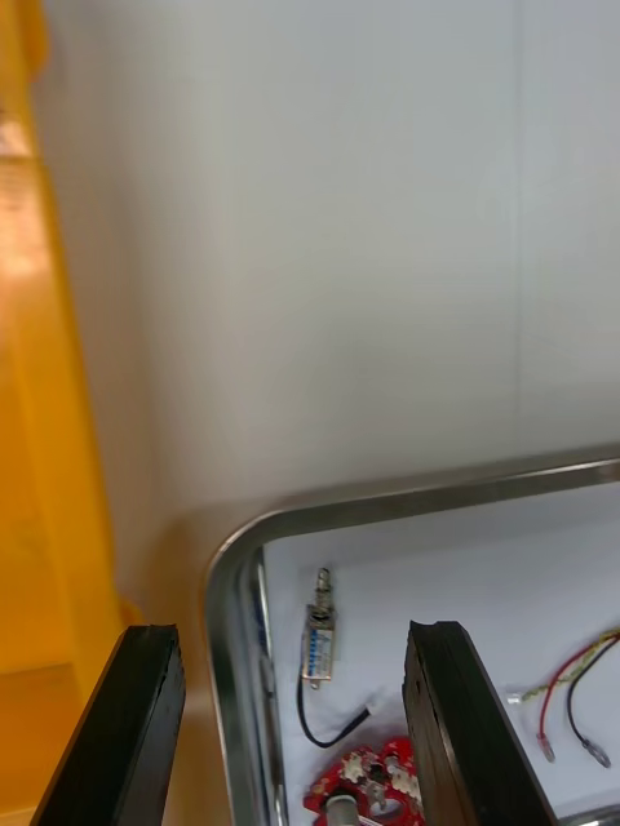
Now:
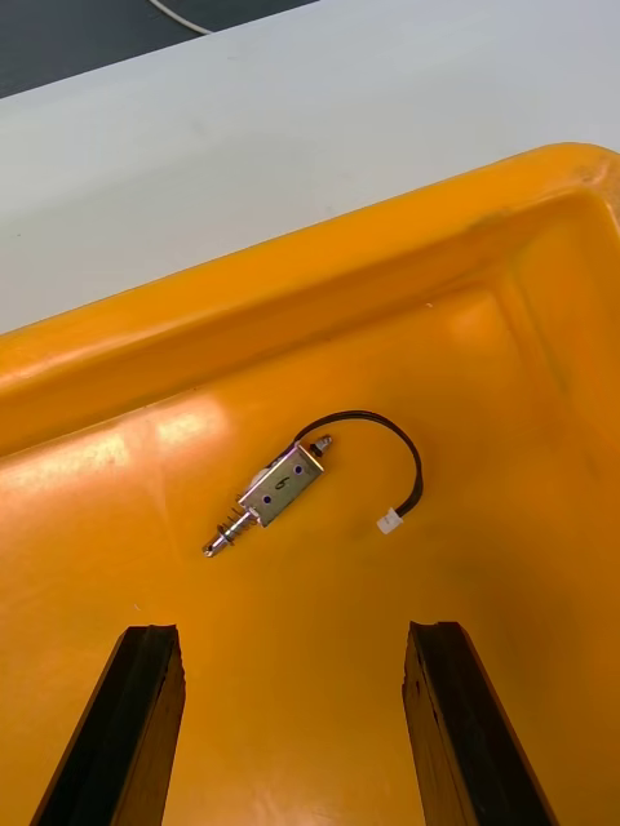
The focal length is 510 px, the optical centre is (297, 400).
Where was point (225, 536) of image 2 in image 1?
out of view
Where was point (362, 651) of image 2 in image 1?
out of view
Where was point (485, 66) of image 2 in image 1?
out of view
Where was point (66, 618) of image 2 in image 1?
out of view
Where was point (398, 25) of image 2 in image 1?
out of view
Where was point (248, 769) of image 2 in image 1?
out of view
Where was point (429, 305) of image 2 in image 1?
out of view
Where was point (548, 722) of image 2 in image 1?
out of view
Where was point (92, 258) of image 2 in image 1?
out of view
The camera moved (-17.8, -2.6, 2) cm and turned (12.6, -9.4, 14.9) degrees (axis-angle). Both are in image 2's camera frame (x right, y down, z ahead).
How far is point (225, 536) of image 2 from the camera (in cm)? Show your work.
In image 1: out of view, so can't triangulate
Depth by eye ≈ 18.5 cm
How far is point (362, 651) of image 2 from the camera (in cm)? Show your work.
In image 1: out of view, so can't triangulate
Depth by eye ≈ 19.1 cm
